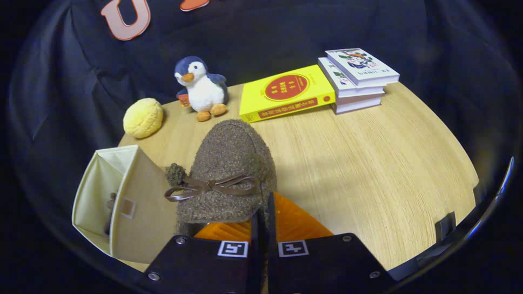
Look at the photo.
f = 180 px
Distance (the penguin plush toy seen at (200, 87), the wooden table seen at (373, 164)) ... 51.6 cm
est. length of the yellow book seen at (286, 93) ... 26.1 cm
the yellow plush ball seen at (143, 118) z-depth ... 49.7 cm
which nearer the penguin plush toy seen at (200, 87) vs the fuzzy brown shoe seen at (229, 167) ... The fuzzy brown shoe
